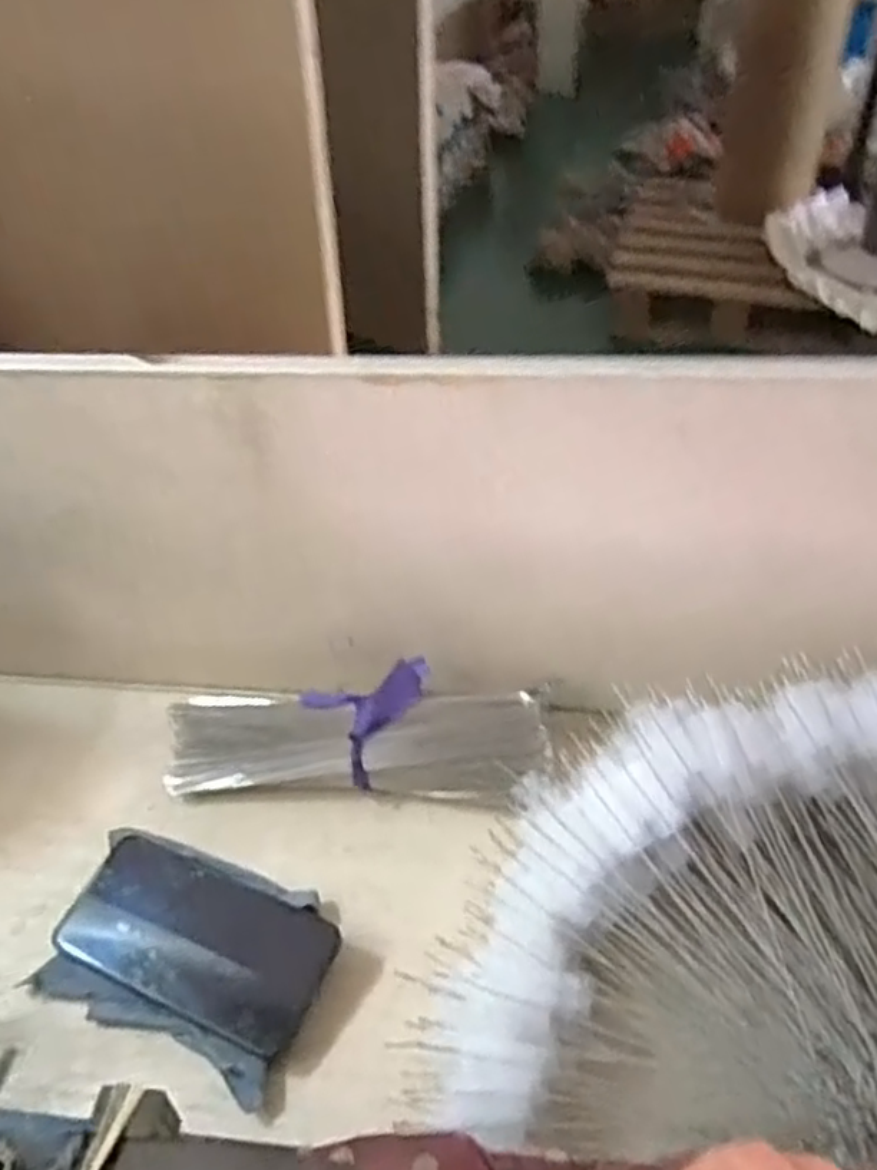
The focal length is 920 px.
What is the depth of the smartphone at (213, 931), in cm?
53.8
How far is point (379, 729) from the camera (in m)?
0.583
